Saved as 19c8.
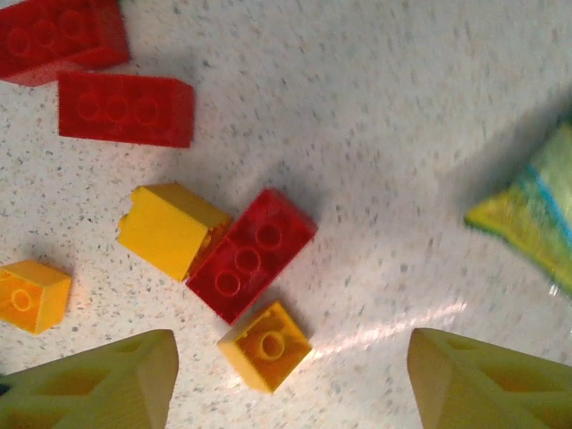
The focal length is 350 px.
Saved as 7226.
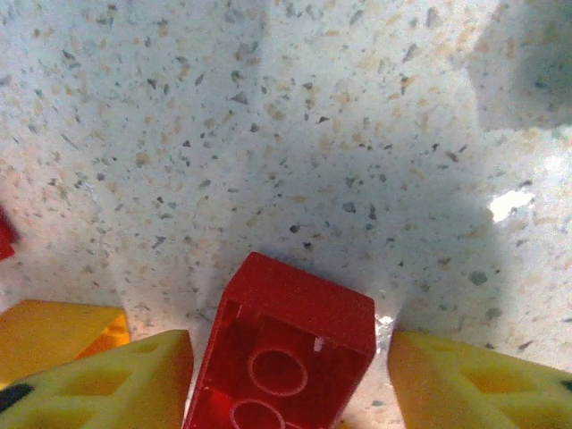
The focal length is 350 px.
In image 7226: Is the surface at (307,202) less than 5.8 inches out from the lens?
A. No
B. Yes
B. Yes
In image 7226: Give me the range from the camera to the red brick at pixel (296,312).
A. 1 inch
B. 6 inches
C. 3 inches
C. 3 inches
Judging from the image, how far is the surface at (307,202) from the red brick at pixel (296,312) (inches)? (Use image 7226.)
1 inch
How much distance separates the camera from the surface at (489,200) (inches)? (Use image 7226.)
3 inches
